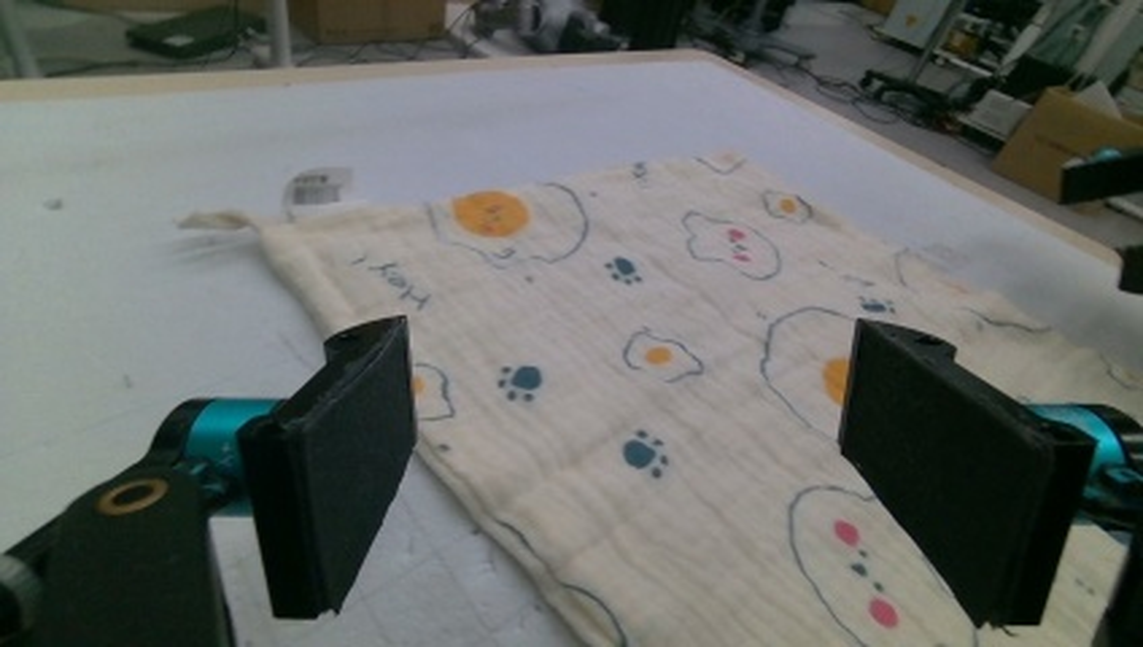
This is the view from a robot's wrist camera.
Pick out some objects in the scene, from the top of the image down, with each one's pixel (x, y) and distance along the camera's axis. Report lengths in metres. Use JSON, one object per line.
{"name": "black electronic device", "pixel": [217, 28], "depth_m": 1.887}
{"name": "black electronic device", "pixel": [1025, 82], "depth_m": 2.849}
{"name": "cardboard box", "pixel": [1058, 130], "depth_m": 2.387}
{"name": "cream patterned cloth", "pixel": [629, 378], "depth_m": 0.212}
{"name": "black electronic device", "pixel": [319, 470], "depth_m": 0.078}

